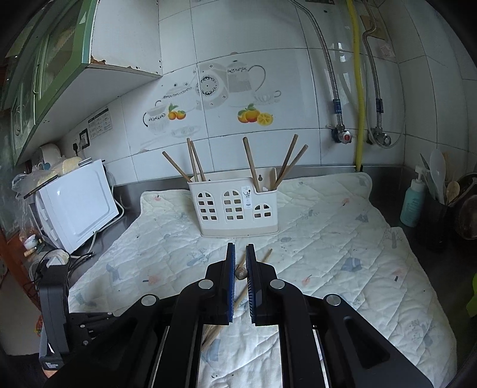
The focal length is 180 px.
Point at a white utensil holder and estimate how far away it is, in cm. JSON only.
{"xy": [229, 206], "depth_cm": 40.3}
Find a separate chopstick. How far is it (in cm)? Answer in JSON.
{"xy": [247, 150], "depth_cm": 30.1}
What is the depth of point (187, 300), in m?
0.068
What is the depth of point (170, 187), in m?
0.609
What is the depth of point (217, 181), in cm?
37.9
